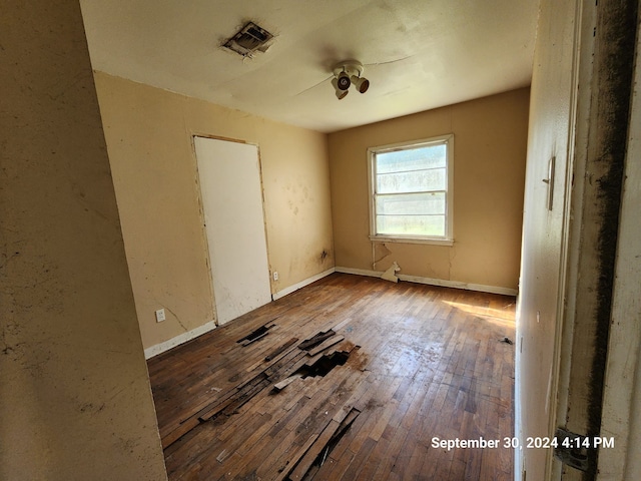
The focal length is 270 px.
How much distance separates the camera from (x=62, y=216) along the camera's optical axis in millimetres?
716

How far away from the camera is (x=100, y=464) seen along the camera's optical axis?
79 cm

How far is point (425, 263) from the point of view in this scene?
4.05 meters

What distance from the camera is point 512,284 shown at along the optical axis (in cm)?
342

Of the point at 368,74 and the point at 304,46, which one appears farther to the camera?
the point at 368,74

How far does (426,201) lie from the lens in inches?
155

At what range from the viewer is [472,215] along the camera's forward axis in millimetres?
3582

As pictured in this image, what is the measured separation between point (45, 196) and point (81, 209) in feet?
0.25

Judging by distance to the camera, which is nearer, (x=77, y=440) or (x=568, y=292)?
(x=568, y=292)

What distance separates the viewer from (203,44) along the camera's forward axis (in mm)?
1877

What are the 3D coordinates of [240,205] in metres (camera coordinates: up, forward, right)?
(0.43, 3.31, -0.99)

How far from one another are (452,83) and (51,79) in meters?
3.22

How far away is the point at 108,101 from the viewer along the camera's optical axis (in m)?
2.21

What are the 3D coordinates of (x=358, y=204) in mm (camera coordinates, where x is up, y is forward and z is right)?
(610, 4574, 645)

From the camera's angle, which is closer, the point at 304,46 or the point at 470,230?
the point at 304,46

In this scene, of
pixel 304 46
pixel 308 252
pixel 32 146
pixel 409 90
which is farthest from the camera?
pixel 308 252

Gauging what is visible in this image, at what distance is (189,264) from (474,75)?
11.4ft

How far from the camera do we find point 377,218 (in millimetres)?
4461

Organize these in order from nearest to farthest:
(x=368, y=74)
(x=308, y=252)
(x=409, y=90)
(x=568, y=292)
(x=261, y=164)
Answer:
(x=568, y=292)
(x=368, y=74)
(x=409, y=90)
(x=261, y=164)
(x=308, y=252)

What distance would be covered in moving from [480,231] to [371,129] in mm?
2207

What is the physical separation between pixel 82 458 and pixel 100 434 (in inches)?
2.4

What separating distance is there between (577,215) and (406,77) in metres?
2.74

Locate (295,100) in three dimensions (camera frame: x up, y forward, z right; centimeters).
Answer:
(158, 302, -28)
